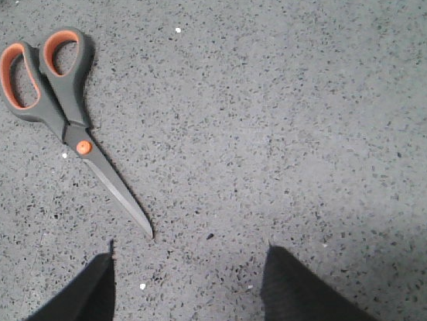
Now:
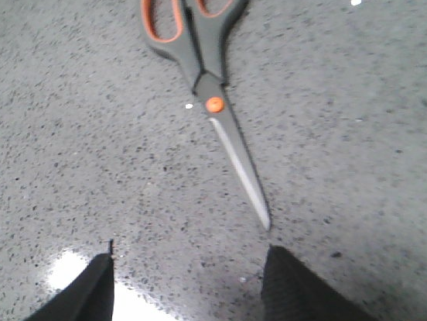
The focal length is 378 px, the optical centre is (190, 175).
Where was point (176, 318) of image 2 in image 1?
out of view
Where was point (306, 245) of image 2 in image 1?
[186, 237]
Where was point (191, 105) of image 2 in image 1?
[66, 154]
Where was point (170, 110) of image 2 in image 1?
[49, 164]
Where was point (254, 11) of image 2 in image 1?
[101, 60]
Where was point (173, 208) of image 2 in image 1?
[70, 247]
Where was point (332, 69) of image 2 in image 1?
[172, 89]
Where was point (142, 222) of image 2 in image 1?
[46, 270]
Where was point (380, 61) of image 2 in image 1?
[207, 72]
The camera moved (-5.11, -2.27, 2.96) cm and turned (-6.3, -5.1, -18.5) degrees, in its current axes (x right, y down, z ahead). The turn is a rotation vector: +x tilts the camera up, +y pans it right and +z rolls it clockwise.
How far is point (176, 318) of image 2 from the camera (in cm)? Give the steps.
Match in image 1: out of view, so can't triangulate
Depth by eye ~ 20.1 cm
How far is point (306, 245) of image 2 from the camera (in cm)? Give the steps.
Match in image 1: (186, 237)
Lens distortion: small
Corrected for the turn = (186, 237) rotated by (6.3, 5.1, 18.5) degrees = (206, 197)
Disparity in x = 206 - 306 = -100 px
Pixels from centre = 206 - 190 = 16 px
Depth = (focal length * move right - pixels from centre * move ahead) / disparity = (378 * (-5.11) - 16 * 2.96) / (-100) = (-1931.58 - 47.36) / (-100) = -1978.94 / (-100) = 19.8 cm
